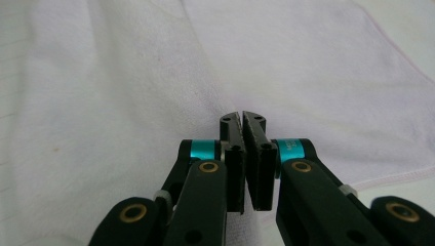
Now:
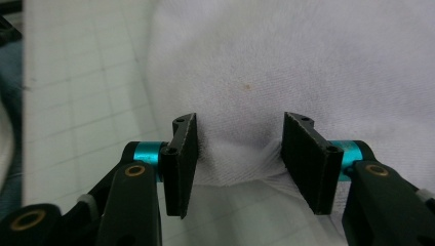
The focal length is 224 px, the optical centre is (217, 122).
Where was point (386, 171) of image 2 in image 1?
on the gripper
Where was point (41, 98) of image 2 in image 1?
out of view
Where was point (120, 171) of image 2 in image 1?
on the gripper
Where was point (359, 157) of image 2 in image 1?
on the gripper
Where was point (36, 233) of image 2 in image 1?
on the gripper
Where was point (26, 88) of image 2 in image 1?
out of view
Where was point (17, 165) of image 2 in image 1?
out of view
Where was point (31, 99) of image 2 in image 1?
out of view
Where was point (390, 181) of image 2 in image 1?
on the gripper
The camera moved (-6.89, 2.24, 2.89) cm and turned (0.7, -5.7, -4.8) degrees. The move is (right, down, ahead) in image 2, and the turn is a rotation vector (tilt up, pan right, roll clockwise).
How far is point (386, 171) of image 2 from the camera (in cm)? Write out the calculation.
Same point in image 1: it moves with the camera, so can't triangulate
Depth by eye ≈ 6.6 cm
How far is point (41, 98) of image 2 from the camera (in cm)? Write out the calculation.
Same point in image 1: out of view, so can't triangulate
Depth by eye ≈ 14.2 cm
